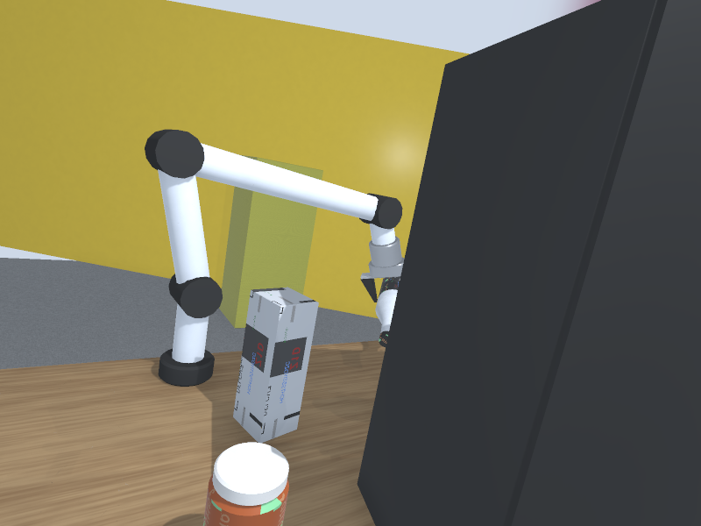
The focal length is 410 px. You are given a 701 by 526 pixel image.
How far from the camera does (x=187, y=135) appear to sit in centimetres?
58.2

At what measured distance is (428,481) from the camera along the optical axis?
1.243 feet

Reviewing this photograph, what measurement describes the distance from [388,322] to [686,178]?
0.664 metres

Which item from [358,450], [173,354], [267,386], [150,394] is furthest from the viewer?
[173,354]

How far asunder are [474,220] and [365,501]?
36.8cm

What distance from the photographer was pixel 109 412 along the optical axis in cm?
57.7

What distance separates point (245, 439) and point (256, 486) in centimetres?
25.5

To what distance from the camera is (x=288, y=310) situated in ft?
1.779

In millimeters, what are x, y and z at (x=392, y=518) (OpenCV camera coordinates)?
(44, 271, 433)

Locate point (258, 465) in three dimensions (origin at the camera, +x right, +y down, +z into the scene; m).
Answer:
(-0.082, 0.178, 0.361)

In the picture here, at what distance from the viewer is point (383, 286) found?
3.292ft

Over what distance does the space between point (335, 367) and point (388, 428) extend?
1.282 ft

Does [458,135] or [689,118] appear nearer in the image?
[689,118]

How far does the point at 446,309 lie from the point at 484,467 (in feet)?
0.435

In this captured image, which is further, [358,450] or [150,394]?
[150,394]

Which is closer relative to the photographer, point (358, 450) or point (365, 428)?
point (358, 450)

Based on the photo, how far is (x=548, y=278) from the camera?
0.273 meters

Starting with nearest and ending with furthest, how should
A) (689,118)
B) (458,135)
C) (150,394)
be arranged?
(689,118)
(458,135)
(150,394)

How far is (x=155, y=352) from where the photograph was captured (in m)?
2.526

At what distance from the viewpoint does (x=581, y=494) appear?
0.302m

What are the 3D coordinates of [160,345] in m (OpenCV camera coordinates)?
(-1.222, 0.533, 2.629)

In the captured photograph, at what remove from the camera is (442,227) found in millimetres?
402

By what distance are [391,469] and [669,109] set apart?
0.404m
